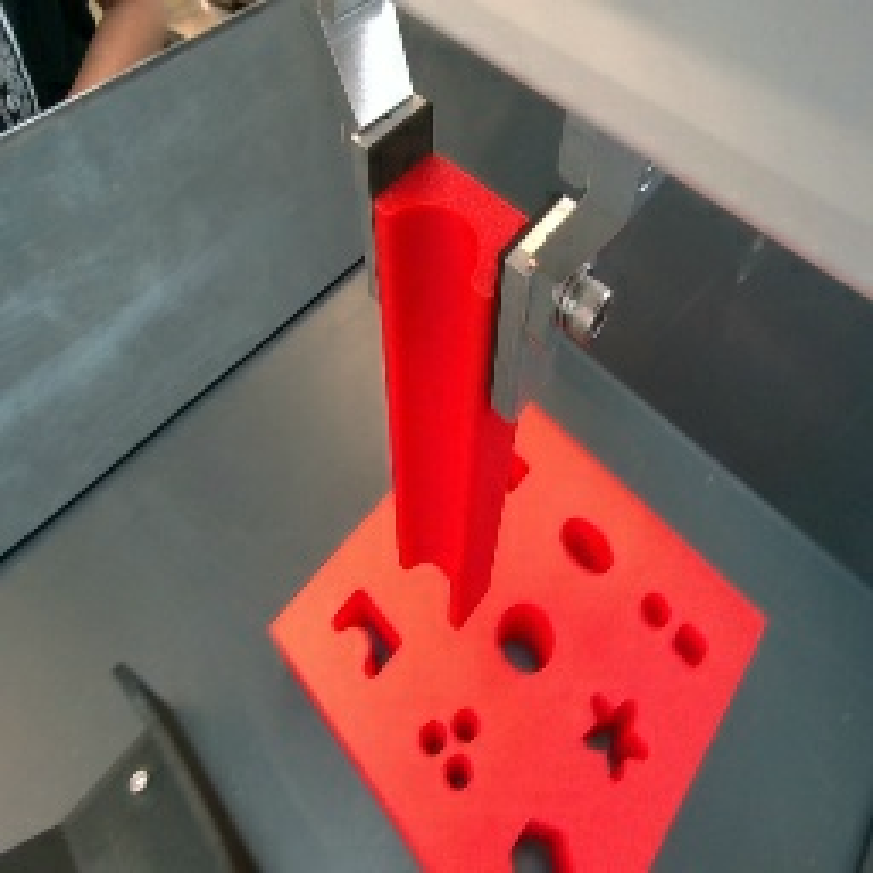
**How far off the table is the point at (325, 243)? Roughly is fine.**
2 centimeters.

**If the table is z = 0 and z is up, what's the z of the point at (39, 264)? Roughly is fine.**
9 centimeters.

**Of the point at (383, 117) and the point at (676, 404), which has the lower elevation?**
The point at (676, 404).

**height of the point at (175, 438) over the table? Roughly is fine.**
0 centimeters.

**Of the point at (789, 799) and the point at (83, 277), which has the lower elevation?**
The point at (789, 799).

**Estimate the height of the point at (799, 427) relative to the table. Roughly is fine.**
6 centimeters.

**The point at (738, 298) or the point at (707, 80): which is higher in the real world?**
The point at (707, 80).

